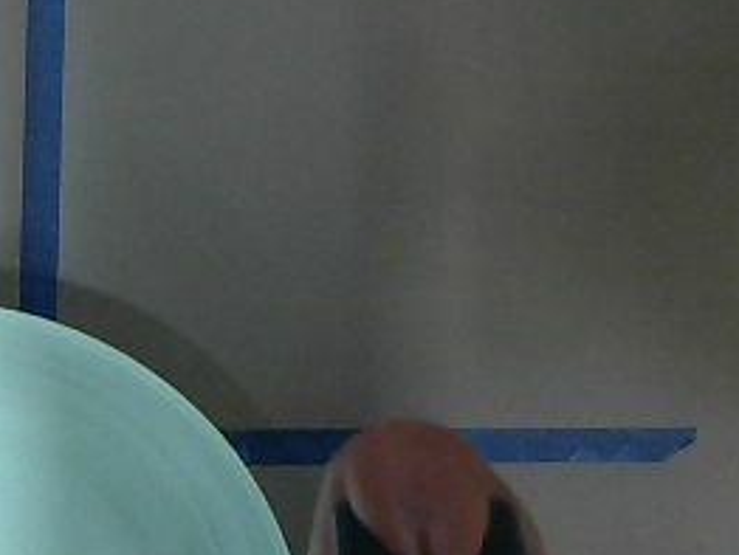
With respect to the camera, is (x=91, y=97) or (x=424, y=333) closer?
(x=91, y=97)

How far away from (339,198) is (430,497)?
0.684 ft

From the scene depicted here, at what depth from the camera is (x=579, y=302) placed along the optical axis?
1.245 ft

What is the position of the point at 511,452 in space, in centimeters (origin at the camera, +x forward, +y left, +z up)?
(38.2, -4.0, -4.9)

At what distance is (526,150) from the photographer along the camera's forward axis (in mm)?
371

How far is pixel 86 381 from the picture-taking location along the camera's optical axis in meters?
0.344

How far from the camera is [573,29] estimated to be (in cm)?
36.8

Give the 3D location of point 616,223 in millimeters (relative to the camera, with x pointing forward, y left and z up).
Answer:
(378, -70, 16)

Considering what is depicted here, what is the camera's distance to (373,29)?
360 millimetres

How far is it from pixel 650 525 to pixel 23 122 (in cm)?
21.2

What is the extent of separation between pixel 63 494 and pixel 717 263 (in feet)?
0.640

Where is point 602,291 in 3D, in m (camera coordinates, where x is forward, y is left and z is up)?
(0.380, -0.066, -0.004)

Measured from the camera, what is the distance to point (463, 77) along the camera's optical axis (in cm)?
36.6

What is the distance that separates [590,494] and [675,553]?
0.031 metres

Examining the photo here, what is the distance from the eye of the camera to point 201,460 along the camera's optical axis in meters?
0.347

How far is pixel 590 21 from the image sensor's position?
0.369 m

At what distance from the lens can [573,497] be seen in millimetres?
387

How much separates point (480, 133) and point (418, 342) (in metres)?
0.061

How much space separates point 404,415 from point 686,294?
3.49 inches
